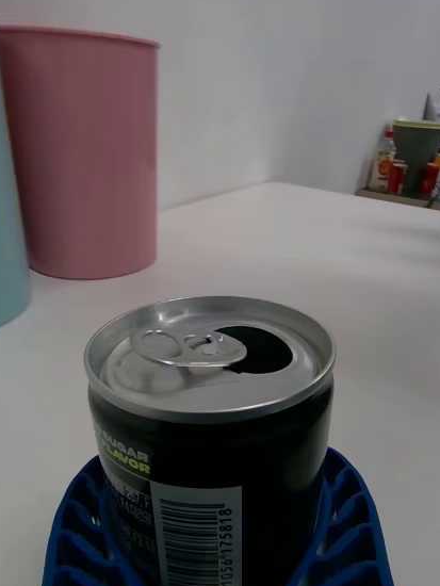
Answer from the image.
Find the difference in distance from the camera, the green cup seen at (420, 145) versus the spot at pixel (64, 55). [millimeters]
1230 mm
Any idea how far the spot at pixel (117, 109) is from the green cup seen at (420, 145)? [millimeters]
1513 mm
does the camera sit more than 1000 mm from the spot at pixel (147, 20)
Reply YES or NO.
NO
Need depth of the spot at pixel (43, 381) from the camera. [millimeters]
290 mm
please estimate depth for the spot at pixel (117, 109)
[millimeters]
388 mm
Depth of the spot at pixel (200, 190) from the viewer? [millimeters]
780 mm
